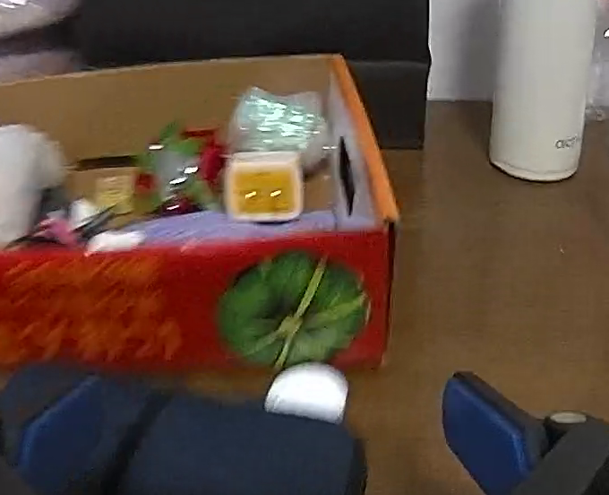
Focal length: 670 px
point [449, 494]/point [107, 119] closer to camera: point [449, 494]
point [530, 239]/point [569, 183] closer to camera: point [530, 239]
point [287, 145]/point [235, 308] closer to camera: point [235, 308]
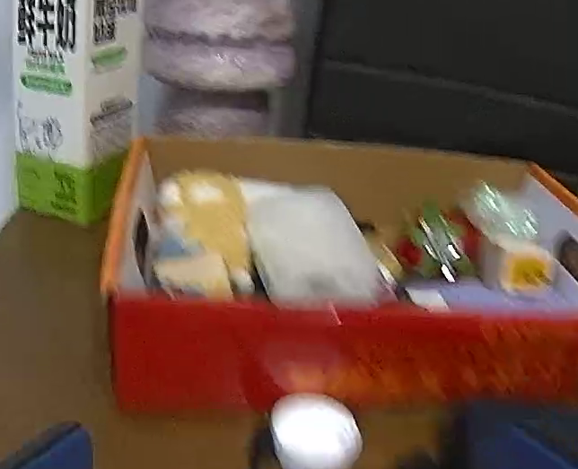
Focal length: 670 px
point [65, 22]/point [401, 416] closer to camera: point [401, 416]
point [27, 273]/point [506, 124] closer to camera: point [27, 273]
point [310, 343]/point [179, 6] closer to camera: point [310, 343]
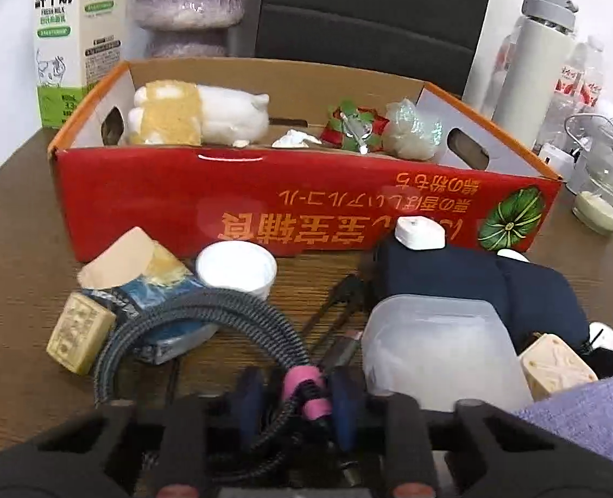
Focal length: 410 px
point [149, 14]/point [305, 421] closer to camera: point [305, 421]
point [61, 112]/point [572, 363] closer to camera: point [572, 363]
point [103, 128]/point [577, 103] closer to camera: point [103, 128]
